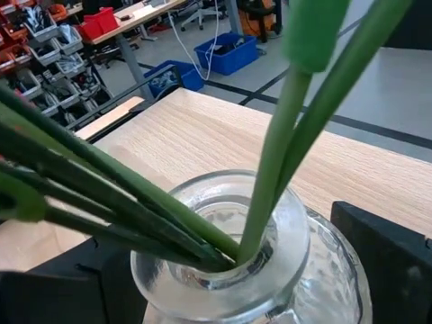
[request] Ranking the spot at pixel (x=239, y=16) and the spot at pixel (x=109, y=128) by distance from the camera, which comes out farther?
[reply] spot at pixel (x=239, y=16)
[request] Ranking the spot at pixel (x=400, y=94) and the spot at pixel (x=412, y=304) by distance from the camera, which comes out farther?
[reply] spot at pixel (x=400, y=94)
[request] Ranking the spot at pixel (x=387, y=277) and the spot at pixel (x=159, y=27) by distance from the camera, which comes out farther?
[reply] spot at pixel (x=159, y=27)
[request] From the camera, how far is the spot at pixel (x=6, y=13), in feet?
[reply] 5.6
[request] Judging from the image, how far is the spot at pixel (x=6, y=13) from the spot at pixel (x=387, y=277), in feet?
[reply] 7.3
